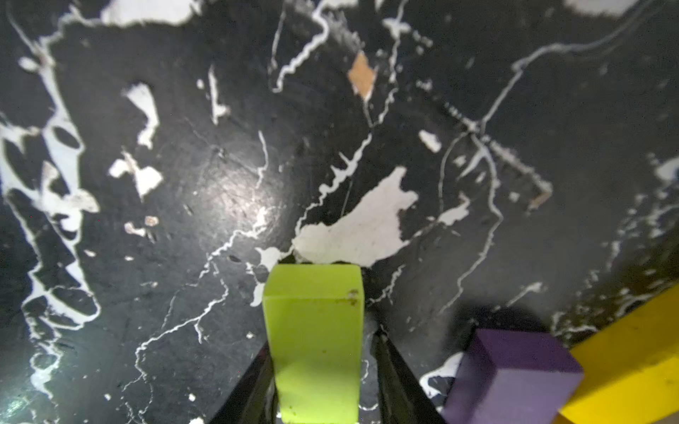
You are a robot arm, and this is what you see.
Find a lime green block and give the pixel. Answer in JSON. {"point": [314, 341]}
Where in the image do you see a purple block, and how far from the camera (in cm)? Answer in JSON. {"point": [514, 377], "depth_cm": 8}
